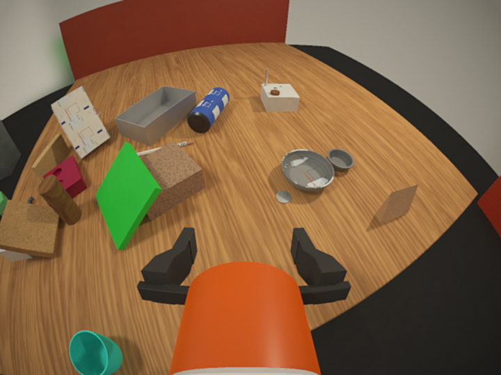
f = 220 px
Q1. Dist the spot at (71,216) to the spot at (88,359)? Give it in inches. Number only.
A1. 8.9

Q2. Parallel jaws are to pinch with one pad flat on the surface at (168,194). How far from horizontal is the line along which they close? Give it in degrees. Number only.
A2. 1

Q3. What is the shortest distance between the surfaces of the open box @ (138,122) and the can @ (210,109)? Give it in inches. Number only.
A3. 1.0

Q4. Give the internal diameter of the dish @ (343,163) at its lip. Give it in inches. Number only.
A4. 1.9

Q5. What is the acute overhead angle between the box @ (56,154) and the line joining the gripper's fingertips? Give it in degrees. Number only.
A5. 88

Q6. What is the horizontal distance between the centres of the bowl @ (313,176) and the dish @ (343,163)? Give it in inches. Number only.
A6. 3.3

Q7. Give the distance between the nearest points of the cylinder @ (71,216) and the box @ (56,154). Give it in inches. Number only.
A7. 5.5

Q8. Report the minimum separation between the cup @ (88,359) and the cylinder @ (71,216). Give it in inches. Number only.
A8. 7.7

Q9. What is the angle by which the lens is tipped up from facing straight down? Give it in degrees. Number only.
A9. 40

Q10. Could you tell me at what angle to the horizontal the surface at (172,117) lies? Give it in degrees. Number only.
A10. 90

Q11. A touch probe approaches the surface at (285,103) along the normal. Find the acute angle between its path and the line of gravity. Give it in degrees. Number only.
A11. 90

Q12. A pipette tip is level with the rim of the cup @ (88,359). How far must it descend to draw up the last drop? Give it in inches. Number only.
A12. 1.6

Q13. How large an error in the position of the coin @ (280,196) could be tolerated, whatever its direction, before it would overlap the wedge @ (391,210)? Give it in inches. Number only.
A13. 5.9

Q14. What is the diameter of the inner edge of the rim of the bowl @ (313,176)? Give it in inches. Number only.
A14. 3.5

